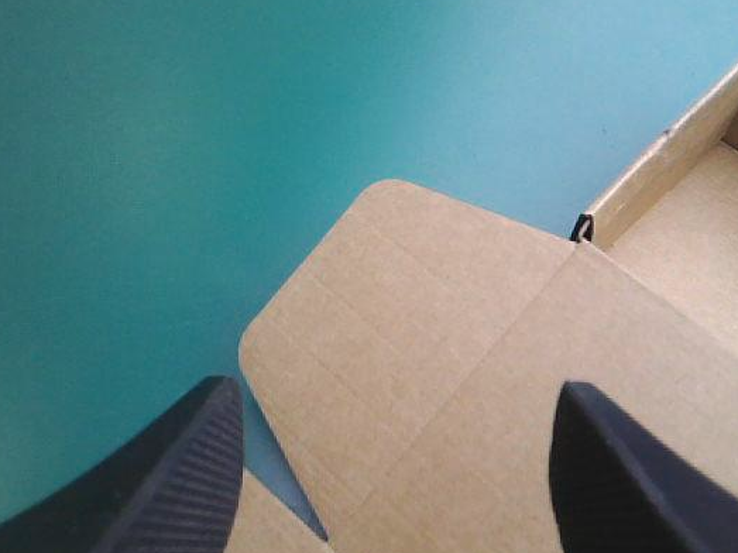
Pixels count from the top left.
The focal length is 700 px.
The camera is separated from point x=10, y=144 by 45.7 cm.
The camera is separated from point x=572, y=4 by 49.8 cm.
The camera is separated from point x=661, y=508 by 8.1 cm.
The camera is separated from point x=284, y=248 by 42.2 cm.
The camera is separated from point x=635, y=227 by 42.9 cm.
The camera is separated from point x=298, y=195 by 43.8 cm.
